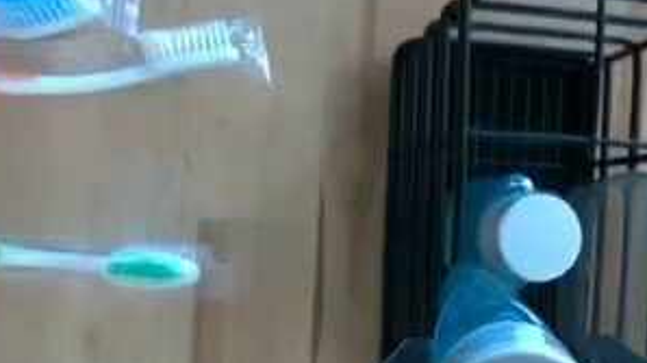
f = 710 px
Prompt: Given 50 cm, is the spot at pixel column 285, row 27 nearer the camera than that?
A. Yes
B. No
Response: A. Yes

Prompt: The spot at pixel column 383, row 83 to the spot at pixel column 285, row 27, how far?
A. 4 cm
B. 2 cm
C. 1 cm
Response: A. 4 cm

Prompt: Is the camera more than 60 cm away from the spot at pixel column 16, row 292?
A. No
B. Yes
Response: A. No

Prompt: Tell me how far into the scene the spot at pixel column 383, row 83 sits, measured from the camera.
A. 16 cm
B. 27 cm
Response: B. 27 cm

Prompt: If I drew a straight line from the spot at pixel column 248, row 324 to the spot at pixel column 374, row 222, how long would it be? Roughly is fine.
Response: 6 cm

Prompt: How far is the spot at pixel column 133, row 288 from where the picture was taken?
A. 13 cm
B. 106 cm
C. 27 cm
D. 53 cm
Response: C. 27 cm

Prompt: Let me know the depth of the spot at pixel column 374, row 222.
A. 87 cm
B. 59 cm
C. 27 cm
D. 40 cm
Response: C. 27 cm

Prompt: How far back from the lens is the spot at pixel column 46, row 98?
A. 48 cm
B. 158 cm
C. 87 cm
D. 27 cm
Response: D. 27 cm

